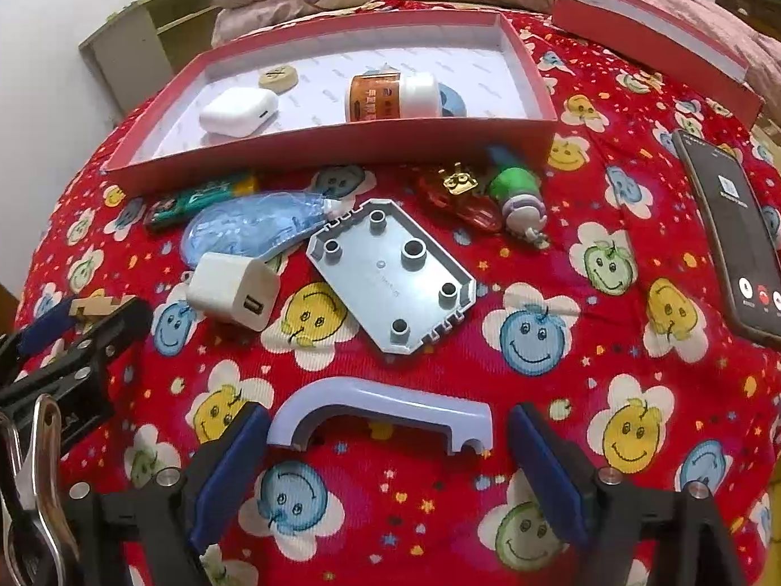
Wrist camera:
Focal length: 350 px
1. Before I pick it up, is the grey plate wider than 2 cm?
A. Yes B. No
A. Yes
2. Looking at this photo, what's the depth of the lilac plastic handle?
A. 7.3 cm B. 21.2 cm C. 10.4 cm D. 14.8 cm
C. 10.4 cm
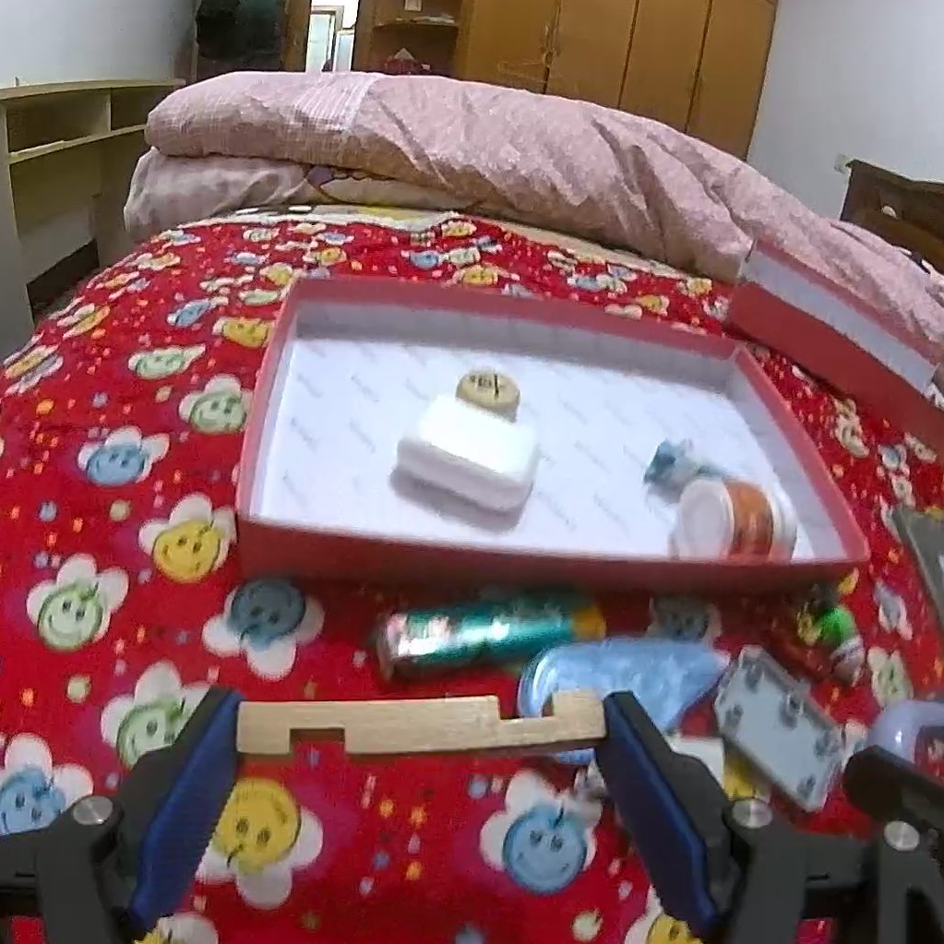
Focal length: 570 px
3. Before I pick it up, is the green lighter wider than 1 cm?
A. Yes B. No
A. Yes
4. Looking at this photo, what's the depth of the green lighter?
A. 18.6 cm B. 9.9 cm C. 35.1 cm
A. 18.6 cm
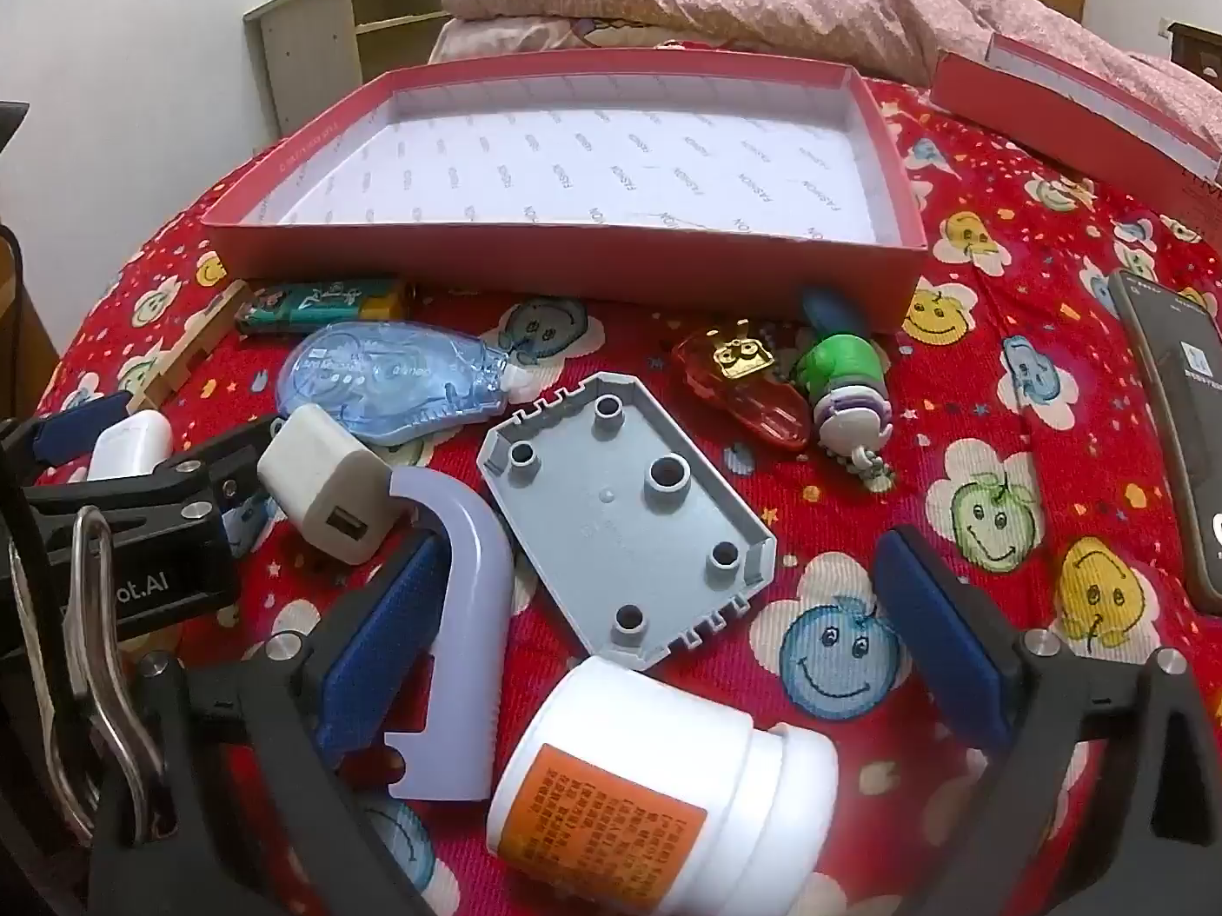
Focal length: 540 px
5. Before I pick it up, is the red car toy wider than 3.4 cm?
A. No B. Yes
A. No
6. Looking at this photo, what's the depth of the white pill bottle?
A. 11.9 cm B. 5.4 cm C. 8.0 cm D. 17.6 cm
B. 5.4 cm
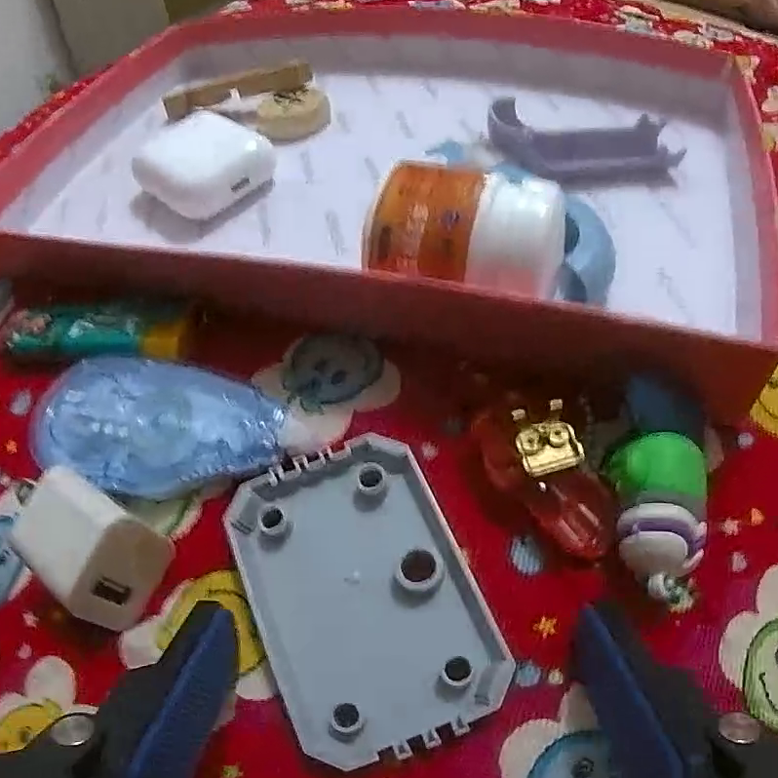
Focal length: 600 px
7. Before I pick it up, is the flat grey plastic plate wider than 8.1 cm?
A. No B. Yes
A. No
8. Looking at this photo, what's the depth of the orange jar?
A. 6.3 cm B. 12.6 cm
B. 12.6 cm
